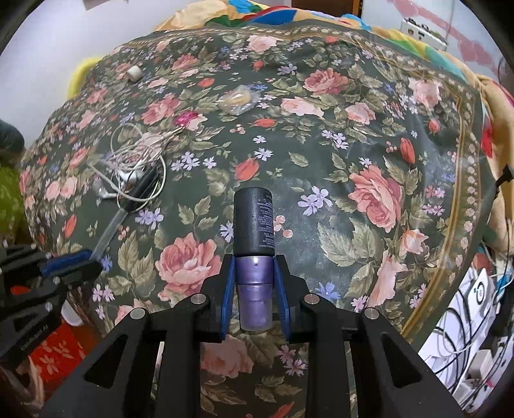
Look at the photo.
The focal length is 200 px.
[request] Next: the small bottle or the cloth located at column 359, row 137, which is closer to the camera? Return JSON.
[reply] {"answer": "small bottle"}
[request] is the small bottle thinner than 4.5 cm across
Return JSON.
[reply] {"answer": true}
